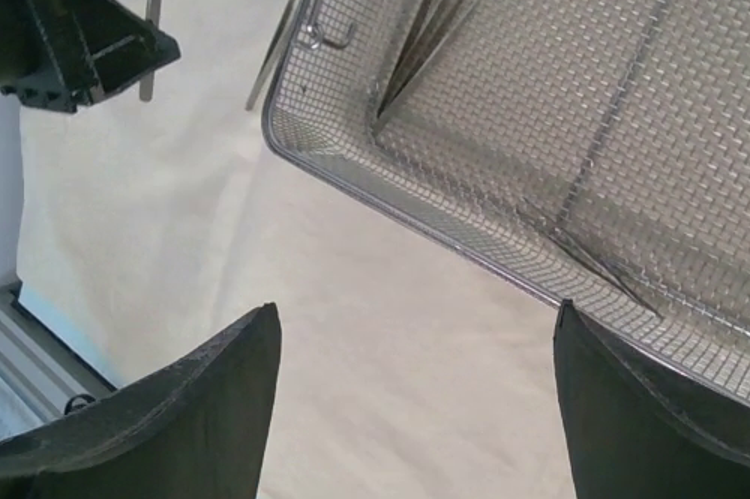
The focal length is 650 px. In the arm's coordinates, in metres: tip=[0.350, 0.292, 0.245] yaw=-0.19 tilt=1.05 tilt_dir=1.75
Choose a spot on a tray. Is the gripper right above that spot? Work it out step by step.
Tray: at (741, 143)
Going straight down, the gripper lands at: (645, 296)
Offset right in the picture ~ 0.047 m
Offset up in the picture ~ 0.076 m
Picture right, in the arm's axes = (cos(yaw), sin(yaw)) = (cos(-0.19), sin(-0.19)) = (0.982, -0.189)
Picture up, in the arm's axes = (-sin(yaw), cos(yaw)) = (0.189, 0.982)
Move = offset right * picture right + offset up * picture up = 0.047 * (0.982, -0.189) + 0.076 * (0.189, 0.982) = (0.061, 0.066) m
Goal = tip + move = (0.350, 0.292) + (0.061, 0.066) = (0.411, 0.358) m
Length of the move = sqrt(0.061**2 + 0.066**2) = 0.090 m
Lined up (within 0.02 m)? 0.090 >= 0.02, so no
